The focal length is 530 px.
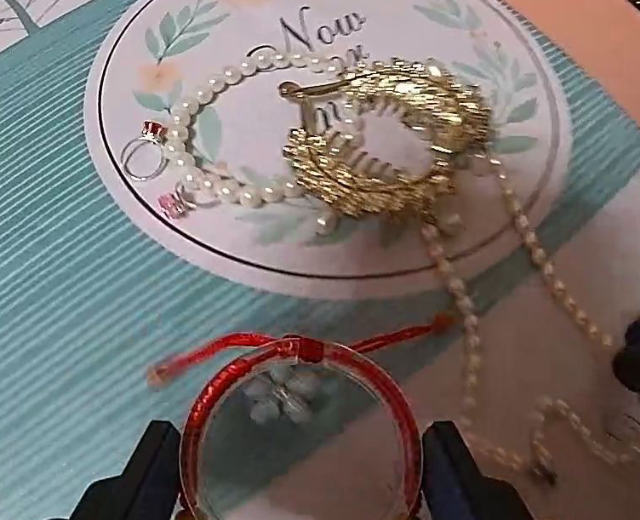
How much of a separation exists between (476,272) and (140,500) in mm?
129

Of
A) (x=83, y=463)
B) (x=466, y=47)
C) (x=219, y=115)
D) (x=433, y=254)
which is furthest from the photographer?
(x=466, y=47)

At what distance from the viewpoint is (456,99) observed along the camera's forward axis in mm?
179

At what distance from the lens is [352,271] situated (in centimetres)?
16.9

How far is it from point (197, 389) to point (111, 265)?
0.052 metres

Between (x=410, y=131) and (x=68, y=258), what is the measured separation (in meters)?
0.133

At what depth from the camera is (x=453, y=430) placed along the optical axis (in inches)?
4.31

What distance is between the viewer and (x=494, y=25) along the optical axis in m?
0.229

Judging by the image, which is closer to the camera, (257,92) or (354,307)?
(354,307)

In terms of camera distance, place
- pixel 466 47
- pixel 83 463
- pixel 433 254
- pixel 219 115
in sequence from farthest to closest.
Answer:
1. pixel 466 47
2. pixel 219 115
3. pixel 433 254
4. pixel 83 463

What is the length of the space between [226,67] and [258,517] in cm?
16.9

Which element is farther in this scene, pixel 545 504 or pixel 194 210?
pixel 194 210

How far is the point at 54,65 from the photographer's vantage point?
0.204 m

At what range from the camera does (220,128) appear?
0.191 m

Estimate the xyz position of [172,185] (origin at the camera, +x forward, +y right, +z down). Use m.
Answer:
(0.179, -0.052, -0.027)

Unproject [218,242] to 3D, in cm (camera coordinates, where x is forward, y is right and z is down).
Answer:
(17.1, -3.3, -0.6)

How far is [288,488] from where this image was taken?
0.458 ft

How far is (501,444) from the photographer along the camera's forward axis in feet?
0.485

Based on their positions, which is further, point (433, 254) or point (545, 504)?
point (433, 254)

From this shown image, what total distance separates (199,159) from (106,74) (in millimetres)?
67

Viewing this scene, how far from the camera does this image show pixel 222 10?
0.221 m

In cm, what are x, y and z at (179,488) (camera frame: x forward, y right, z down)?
(10.6, -3.1, 5.1)

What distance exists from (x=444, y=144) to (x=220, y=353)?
0.107m
